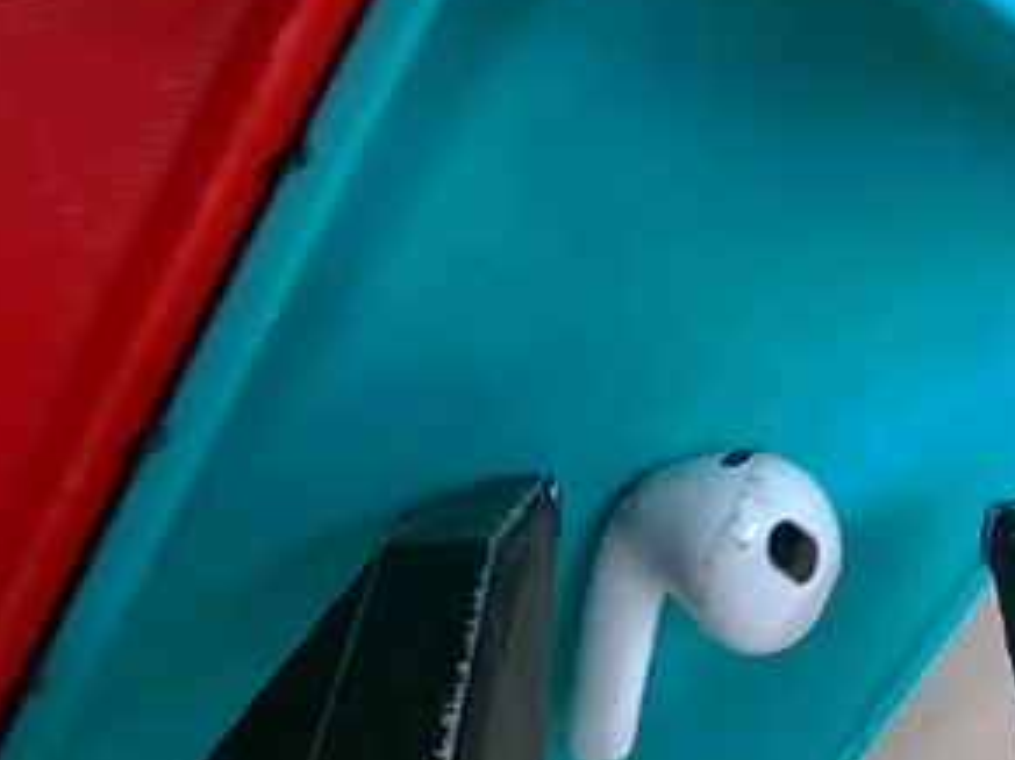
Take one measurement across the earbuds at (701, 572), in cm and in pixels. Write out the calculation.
Physical size ≈ 2.4 cm
Edges: (577, 658), (824, 489)
Size in the image = √((824 − 577)² + (658 − 489)²) = 299 px
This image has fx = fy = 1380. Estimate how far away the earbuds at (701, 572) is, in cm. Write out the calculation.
Distance from the camera = focal length × physical size ÷ size in the image = 1380 × 2.4 ÷ 299 = 11.1 cm
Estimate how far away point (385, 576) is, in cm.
7.5
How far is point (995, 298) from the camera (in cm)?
11.1
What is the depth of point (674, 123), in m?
0.096
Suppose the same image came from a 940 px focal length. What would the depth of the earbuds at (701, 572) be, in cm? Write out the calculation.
Distance from the camera = focal length × physical size ÷ size in the image = 940 × 2.4 ÷ 299 = 7.5 cm
